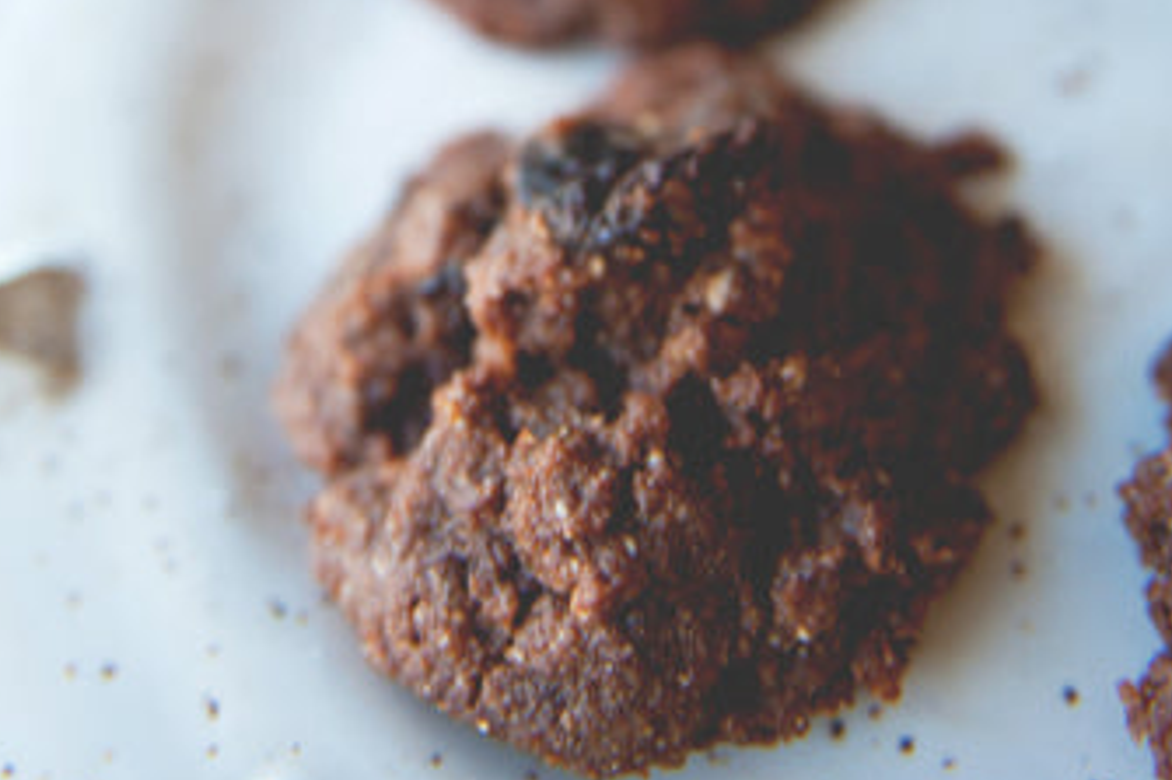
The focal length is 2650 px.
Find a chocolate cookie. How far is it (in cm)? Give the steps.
Position in the image: (662, 417)
Edges: (355, 627), (998, 159)
Apparent span = sqrt((998 - 355)^2 + (627 - 159)^2) = 795 px
Physical span ≈ 6.2 cm
Depth = focal length * physical span / apparent span = 2650 * 6.2 / 795 = 20.7 cm
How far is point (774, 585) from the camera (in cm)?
20.1
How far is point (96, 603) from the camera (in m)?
0.21
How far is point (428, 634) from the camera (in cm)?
20.2
